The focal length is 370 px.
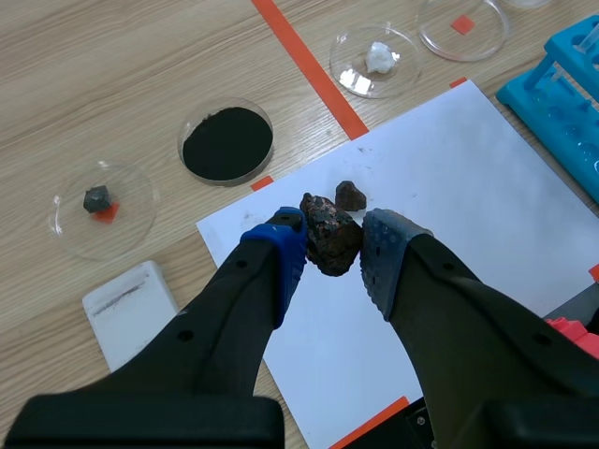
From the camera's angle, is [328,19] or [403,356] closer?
[403,356]

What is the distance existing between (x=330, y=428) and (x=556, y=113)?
0.331 m

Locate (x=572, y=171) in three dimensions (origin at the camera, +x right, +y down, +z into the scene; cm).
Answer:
(23.2, -5.1, 31.4)

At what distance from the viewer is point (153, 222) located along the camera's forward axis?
0.320m

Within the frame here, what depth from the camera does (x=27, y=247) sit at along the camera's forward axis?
316 mm

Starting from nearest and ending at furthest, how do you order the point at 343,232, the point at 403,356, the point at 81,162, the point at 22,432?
the point at 22,432 → the point at 343,232 → the point at 403,356 → the point at 81,162

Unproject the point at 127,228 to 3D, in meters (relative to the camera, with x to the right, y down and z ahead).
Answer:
(-0.152, -0.002, 0.319)

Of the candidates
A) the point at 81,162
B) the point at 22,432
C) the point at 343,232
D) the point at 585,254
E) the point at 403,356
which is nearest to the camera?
the point at 22,432

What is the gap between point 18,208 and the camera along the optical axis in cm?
32.9

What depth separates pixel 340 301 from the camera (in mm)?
293

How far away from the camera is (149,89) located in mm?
369

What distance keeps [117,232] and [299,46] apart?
0.842 feet

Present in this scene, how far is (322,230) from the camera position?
0.470 feet

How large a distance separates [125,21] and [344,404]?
0.442 m

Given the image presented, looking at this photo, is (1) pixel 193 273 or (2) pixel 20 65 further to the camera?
(2) pixel 20 65

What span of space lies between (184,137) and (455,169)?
0.250 meters

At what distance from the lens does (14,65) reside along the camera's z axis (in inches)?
15.16

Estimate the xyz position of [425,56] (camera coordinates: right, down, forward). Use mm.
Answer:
(125, -178, 371)

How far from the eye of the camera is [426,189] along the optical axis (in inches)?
12.70

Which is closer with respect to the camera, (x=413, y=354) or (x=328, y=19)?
(x=413, y=354)

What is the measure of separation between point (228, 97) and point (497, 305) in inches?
13.20

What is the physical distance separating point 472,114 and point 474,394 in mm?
325

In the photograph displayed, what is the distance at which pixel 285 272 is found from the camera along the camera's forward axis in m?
0.123
